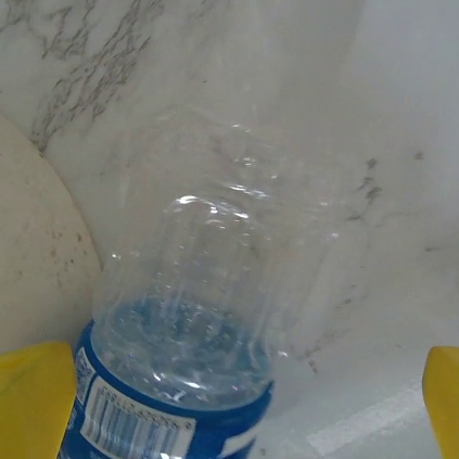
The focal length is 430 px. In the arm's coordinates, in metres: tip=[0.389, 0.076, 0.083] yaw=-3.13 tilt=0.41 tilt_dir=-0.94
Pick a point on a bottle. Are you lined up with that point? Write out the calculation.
Bottle: at (217, 253)
Where the gripper would land: (296, 279)
Error right in the picture ≈ -0.031 m
Error up in the picture ≈ 0.008 m
Picture right, in the arm's axes = (cos(yaw), sin(yaw)) = (cos(-3.13), sin(-3.13)) = (-1.000, -0.012)
Picture up, in the arm's axes = (-sin(yaw), cos(yaw)) = (0.012, -1.000)
Move = error right * picture right + error up * picture up = -0.031 * (-1.000, -0.012) + 0.008 * (0.012, -1.000) = (0.031, -0.008) m
Goal = tip + move = (0.389, 0.076) + (0.031, -0.008) = (0.420, 0.068) m
Length of the move = sqrt(0.031^2 + (-0.008)^2) = 0.032 m
Lined up (within 0.02 m)? 0.032 >= 0.02, so no
